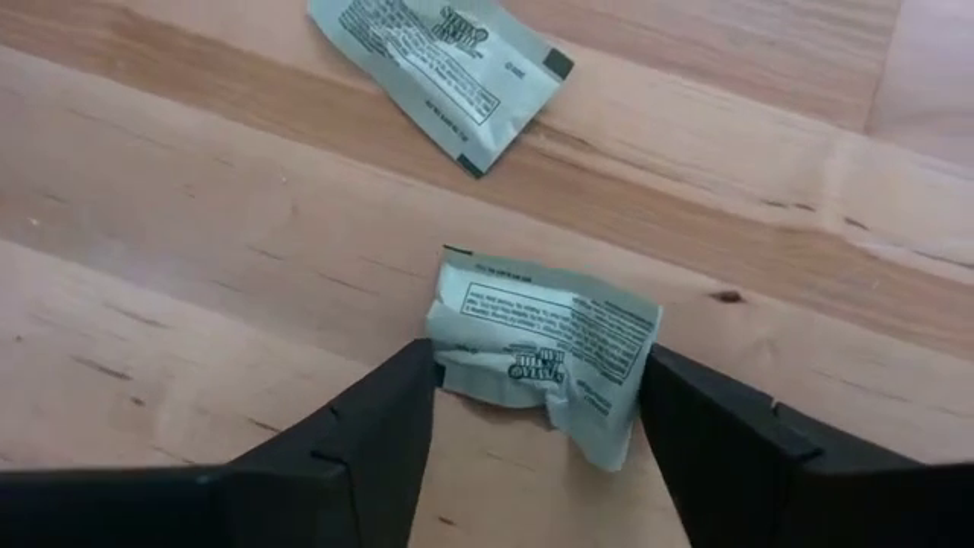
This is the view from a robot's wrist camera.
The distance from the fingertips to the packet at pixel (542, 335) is 0.007 metres.
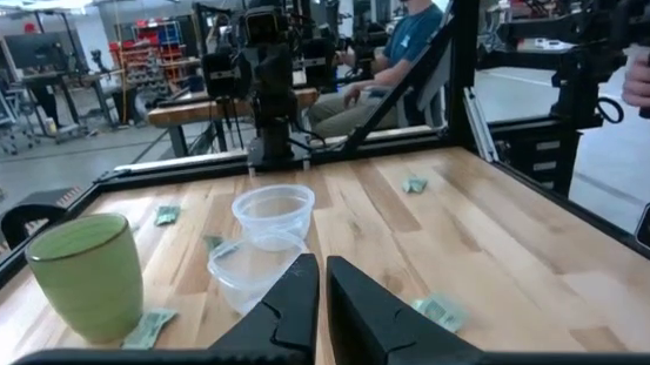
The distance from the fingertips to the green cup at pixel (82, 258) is 0.290 metres.
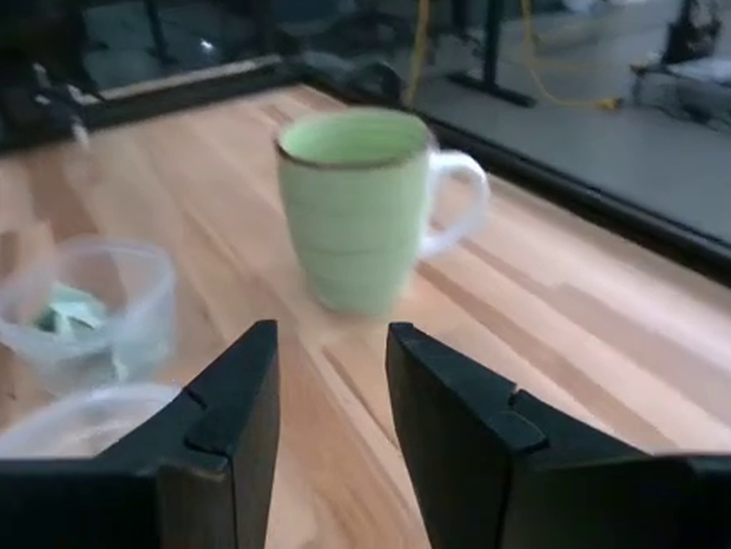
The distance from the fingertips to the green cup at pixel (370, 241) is 0.196 metres.
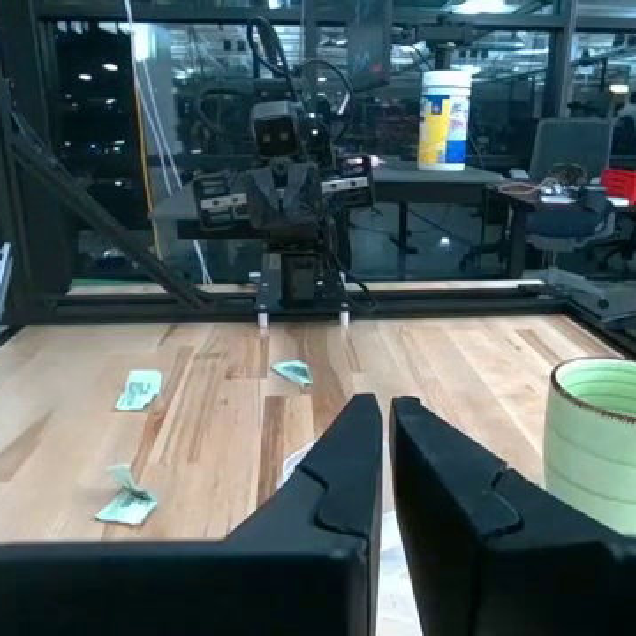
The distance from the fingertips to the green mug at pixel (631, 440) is 0.248 metres.
